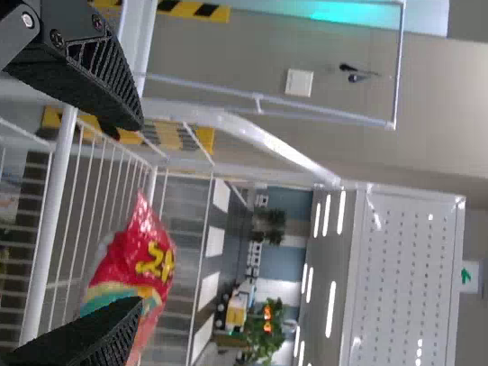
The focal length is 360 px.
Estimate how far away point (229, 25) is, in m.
1.702
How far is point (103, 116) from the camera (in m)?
0.160
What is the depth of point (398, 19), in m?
1.720
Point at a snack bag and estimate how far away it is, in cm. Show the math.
Pixel: (136, 266)
Opposite edges: (91, 279), (161, 310)
Size in pixels = √((161 − 91)² + (310 − 279)²) = 77 px
Actual size ≈ 9.0 cm
Depth = focal length × actual size ÷ size in pixels = 360 × 9.0 ÷ 77 = 42.1 cm
